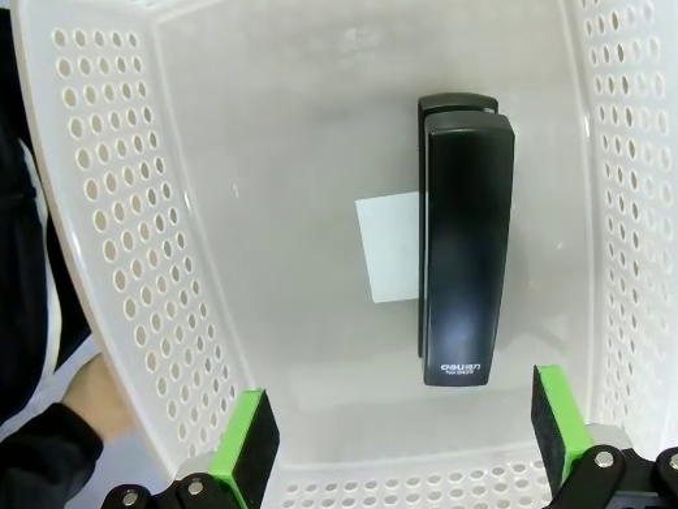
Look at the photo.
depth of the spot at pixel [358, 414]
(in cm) about 24.5 cm
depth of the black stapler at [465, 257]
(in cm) about 16.1 cm
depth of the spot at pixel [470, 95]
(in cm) about 18.0 cm
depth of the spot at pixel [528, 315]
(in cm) about 21.3 cm
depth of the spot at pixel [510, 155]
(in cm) about 13.9 cm
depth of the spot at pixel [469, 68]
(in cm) about 18.1 cm
